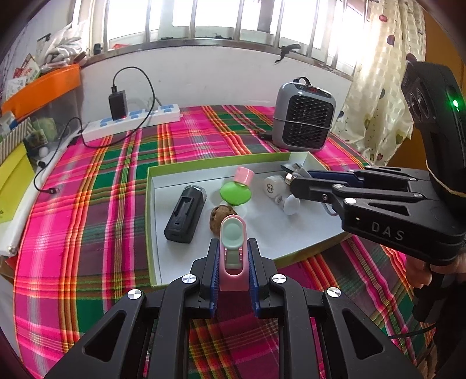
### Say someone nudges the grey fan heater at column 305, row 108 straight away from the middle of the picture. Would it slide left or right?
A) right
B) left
A) right

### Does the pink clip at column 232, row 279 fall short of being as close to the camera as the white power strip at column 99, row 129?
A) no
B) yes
A) no

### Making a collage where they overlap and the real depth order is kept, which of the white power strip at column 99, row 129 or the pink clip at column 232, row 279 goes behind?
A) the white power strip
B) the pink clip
A) the white power strip

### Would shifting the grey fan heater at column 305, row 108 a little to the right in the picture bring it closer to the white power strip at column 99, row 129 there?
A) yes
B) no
B) no

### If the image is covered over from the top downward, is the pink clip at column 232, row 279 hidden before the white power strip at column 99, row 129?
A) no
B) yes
A) no

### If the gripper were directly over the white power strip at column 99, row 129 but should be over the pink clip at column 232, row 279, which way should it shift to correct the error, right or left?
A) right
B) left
A) right

